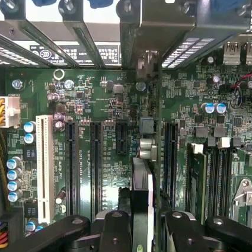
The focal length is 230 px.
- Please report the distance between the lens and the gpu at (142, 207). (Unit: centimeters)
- ~12.6 cm
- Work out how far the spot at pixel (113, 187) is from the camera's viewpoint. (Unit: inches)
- ~7.8 in
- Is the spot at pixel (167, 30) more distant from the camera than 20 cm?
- no
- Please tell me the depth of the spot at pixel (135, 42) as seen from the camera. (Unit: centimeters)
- ~11.1 cm
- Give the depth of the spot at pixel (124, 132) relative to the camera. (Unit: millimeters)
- ~192 mm
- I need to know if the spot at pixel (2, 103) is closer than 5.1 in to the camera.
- no
